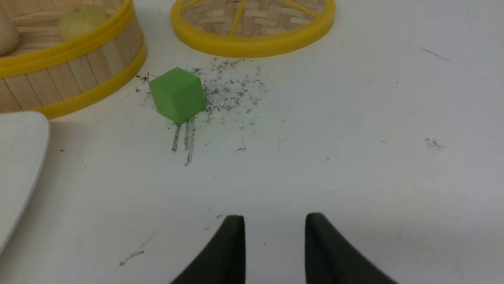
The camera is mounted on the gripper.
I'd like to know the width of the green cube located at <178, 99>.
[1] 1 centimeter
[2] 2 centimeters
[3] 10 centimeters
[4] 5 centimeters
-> 4
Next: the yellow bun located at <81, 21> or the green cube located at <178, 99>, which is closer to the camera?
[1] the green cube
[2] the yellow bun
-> 1
